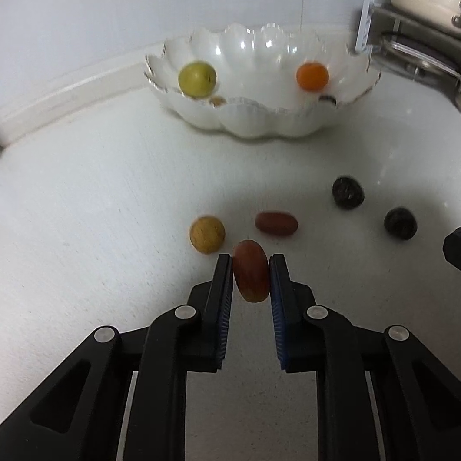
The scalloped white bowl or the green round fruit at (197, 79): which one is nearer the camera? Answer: The scalloped white bowl
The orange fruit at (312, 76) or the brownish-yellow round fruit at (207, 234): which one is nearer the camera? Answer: The brownish-yellow round fruit
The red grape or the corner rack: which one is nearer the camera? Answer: The red grape
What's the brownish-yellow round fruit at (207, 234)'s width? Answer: 1.0in
